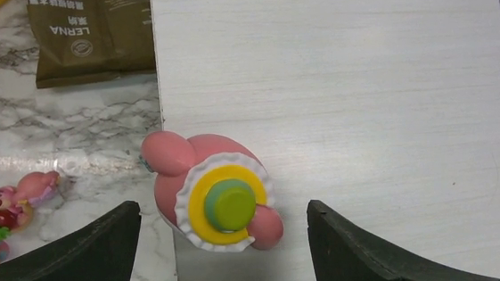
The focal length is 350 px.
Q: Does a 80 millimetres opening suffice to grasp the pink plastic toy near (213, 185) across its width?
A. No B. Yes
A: B
